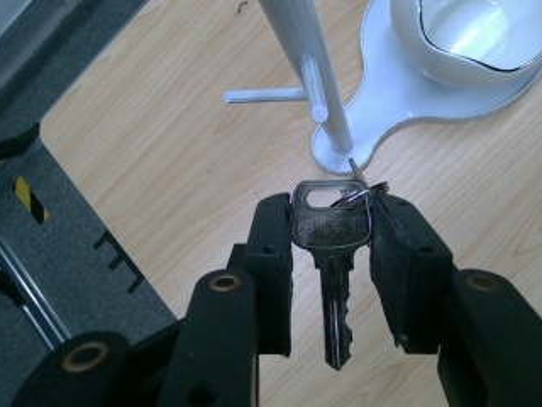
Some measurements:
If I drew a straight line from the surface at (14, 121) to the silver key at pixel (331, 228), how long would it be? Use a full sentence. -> The distance of the surface at (14, 121) from the silver key at pixel (331, 228) is about 60.1 inches.
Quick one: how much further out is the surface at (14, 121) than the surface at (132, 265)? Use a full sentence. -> The surface at (14, 121) sits deeper in the scene than the surface at (132, 265), by 7.7 inches.
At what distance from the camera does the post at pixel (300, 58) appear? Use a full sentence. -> The post at pixel (300, 58) sits 6.8 inches from the camera.
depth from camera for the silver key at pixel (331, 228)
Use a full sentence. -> The silver key at pixel (331, 228) appears at a camera distance of 4.2 inches.
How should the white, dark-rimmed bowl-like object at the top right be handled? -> Grip it gently and keep it level, as it could chip or break if dropped.
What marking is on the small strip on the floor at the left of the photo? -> It has yellow and black bands.
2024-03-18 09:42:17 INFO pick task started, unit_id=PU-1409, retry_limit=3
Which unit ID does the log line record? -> The log line records unit ID PU-1409.
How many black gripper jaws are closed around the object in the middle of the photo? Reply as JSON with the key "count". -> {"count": 2}
